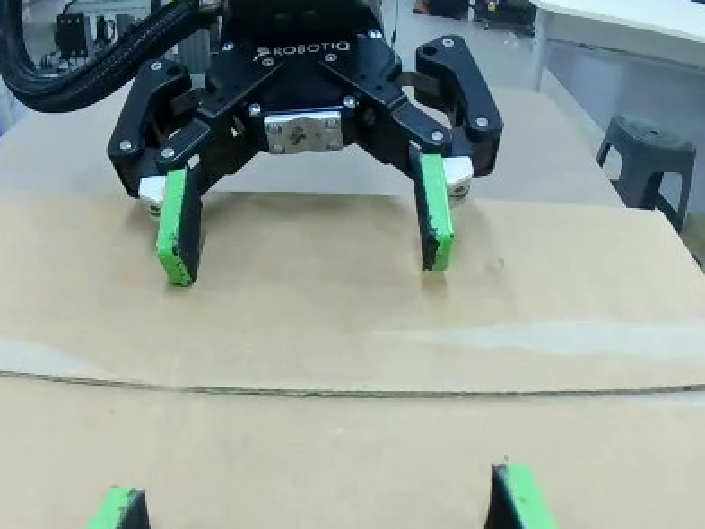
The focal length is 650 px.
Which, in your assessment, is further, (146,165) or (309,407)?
(146,165)

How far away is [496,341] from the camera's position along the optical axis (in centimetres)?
22.1

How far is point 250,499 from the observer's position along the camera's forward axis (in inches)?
5.86

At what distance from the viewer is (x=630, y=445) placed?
0.17 meters

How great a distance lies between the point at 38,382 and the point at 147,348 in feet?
0.13

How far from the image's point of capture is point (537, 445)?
0.554 ft

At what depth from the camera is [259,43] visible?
25.7 centimetres

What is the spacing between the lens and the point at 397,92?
0.24 meters

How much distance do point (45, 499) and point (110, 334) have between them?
0.252ft

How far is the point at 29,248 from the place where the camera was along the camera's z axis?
0.25 metres

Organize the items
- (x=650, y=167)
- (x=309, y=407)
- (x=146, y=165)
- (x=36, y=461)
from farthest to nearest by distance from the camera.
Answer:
(x=650, y=167), (x=146, y=165), (x=309, y=407), (x=36, y=461)

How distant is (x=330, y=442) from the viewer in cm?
16.6

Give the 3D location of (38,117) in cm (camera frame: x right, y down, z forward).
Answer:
(-33.5, -16.3, 63.3)

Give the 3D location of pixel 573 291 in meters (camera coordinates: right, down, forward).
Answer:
(0.087, 0.010, 0.247)

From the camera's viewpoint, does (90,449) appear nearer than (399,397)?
Yes

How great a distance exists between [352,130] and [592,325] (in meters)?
0.12

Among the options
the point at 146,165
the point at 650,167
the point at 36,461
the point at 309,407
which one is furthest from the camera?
the point at 650,167

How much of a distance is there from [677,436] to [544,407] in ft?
0.14

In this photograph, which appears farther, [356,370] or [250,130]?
[250,130]

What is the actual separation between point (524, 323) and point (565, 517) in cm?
9.0

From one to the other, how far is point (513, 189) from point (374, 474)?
1.340 ft

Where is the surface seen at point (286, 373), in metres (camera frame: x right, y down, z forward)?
(-0.021, 0.034, 0.202)

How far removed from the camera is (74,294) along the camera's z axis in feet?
0.74
